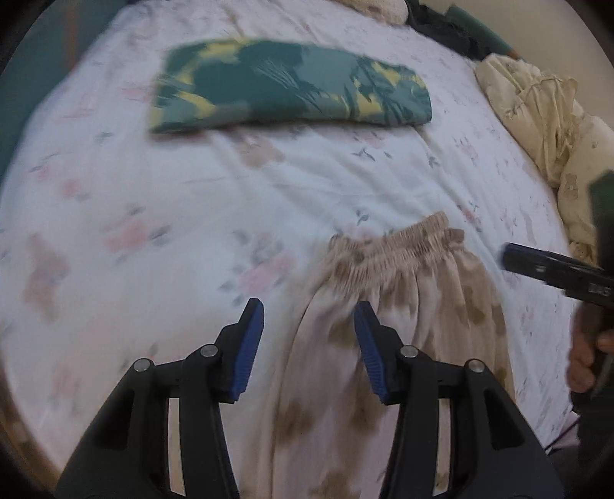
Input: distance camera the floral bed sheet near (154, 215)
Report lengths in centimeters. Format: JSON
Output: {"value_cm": 14.0}
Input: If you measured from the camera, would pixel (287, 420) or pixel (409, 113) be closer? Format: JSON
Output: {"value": "pixel (287, 420)"}
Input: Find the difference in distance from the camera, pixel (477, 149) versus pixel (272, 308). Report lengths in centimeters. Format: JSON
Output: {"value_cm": 12.5}
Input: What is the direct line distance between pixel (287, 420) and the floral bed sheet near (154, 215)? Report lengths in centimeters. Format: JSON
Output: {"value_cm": 16.2}
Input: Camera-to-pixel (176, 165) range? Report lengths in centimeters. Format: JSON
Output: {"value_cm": 15.1}
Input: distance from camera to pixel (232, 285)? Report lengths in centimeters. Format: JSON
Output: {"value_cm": 14.6}
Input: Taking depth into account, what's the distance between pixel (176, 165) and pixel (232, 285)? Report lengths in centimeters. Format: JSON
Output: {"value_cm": 10.0}
